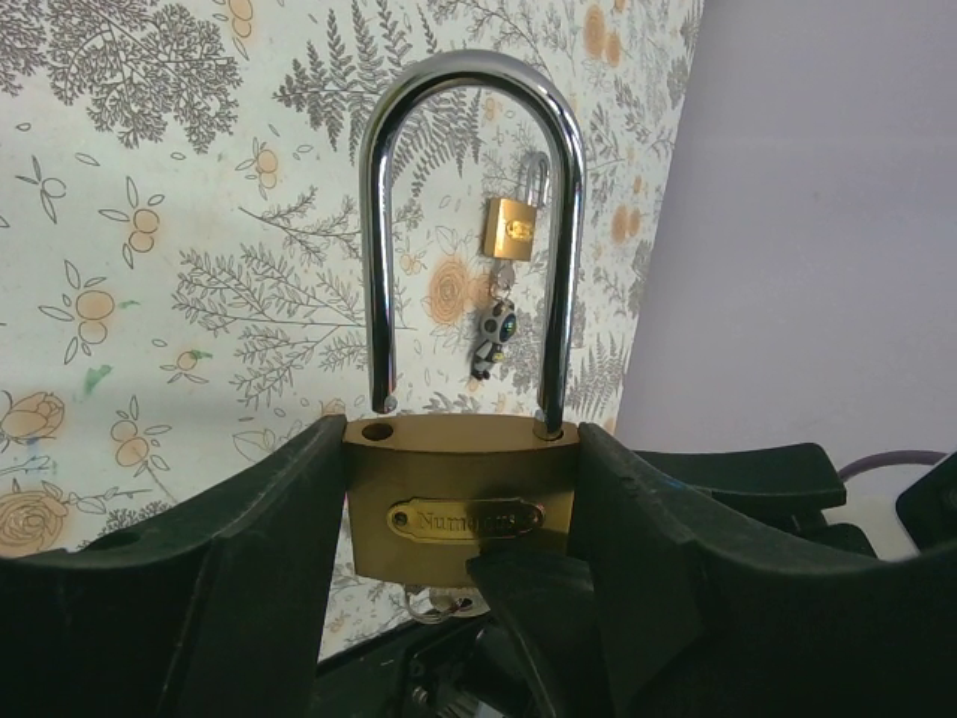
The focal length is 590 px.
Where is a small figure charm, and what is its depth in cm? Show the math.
Location: (500, 322)
Opposite edges: (487, 379), (503, 299)
Span in the image = √((503 − 487)² + (379 − 299)²) = 82 px
Physical span ≈ 6.1 cm
Depth = focal length × physical span / span in the image = 590 × 6.1 / 82 = 43.9 cm
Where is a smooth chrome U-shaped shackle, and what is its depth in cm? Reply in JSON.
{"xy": [476, 68], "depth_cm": 10.7}
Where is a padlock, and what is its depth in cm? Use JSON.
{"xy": [510, 228], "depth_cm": 40.1}
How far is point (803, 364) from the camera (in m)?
0.624
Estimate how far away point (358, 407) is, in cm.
33.5
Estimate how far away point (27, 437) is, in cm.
20.3
